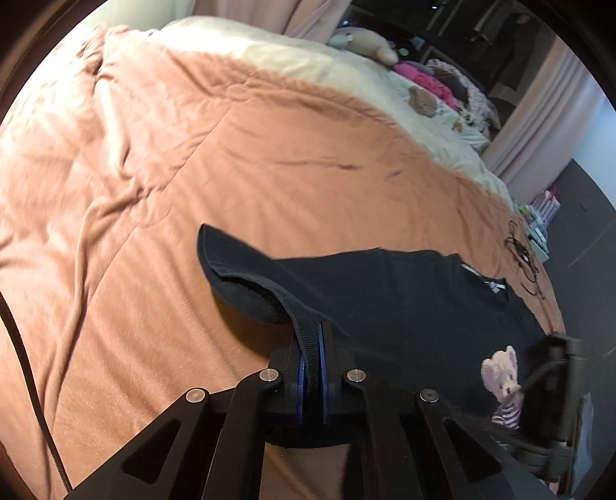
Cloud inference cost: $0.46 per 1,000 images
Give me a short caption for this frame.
Gripper handling a dark shirt on a bed
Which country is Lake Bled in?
Slovenia
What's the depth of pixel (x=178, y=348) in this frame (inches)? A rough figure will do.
Its depth is about 6 inches.
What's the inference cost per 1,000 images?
It's $0.46 per 1,000 images.
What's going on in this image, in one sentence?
A black gripper is holding part of a dark garment spread on a peach-orange bed cover, with plush toys and curtains in view.
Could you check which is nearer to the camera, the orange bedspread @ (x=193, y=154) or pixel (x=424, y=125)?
The orange bedspread @ (x=193, y=154) is the nearer one.
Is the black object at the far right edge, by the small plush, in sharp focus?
No, it's blurry
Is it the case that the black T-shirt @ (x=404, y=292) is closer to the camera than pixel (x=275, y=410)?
no
